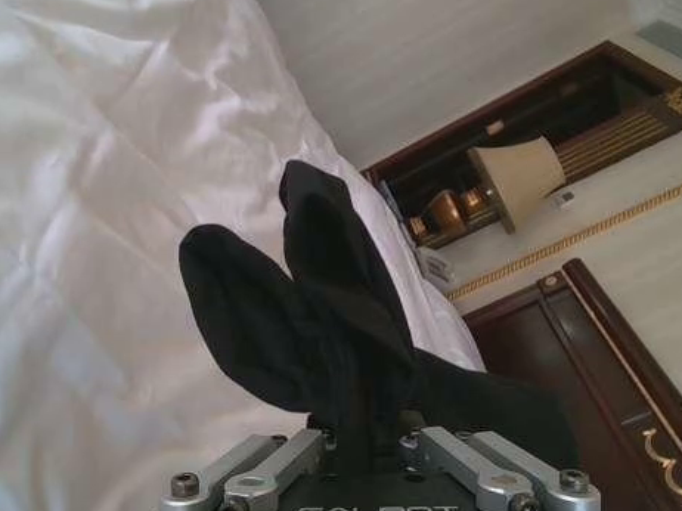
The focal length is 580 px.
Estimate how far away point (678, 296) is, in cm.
206.0
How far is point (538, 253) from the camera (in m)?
2.53
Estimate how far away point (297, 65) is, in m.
3.38
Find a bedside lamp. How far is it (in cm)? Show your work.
Location: (521, 175)
Edges: (488, 192), (557, 157)
Apparent size = sqrt((557 - 488)^2 + (192 - 157)^2) = 77 px
Actual size: about 32.5 cm
Distance from the camera = focal length * actual size / apparent size = 580 * 32.5 / 77 = 244.8 cm
